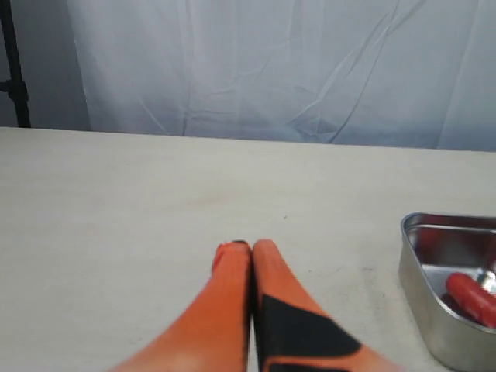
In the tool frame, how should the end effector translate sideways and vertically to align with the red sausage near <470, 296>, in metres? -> right: 0.207 m and down: 0.166 m
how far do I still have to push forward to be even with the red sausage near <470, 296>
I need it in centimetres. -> 19.4 cm
